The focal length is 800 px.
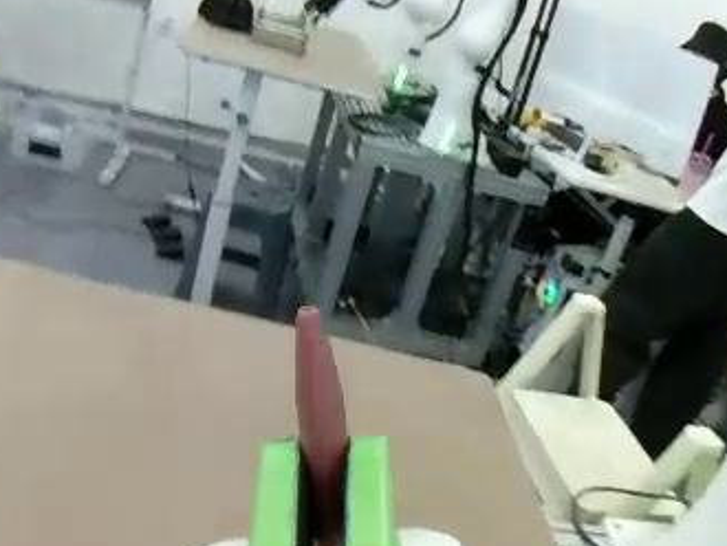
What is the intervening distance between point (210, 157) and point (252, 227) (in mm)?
1431

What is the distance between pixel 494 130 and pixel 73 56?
7.654ft

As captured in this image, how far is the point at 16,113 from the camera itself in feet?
11.994

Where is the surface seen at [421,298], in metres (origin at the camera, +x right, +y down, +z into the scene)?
(0.187, 0.081, 2.543)

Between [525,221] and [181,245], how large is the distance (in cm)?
138.0

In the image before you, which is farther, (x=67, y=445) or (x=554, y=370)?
(x=554, y=370)

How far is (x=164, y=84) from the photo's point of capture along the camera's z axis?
153.76 inches

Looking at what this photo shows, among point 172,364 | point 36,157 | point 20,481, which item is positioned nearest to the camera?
point 20,481

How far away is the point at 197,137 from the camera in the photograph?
404.8 cm

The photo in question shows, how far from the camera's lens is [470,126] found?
7.797 feet

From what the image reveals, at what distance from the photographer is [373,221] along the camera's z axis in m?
2.842

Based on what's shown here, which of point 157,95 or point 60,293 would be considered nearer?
point 60,293

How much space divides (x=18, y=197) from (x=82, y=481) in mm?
2908

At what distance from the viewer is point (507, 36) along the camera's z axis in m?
2.290

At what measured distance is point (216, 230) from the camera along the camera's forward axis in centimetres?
229.6

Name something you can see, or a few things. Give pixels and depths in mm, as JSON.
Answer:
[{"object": "pen", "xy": [320, 461], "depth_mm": 139}]

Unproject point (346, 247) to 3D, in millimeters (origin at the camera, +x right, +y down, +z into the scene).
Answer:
(-49, -76, 2388)

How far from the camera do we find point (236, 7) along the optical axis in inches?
94.20
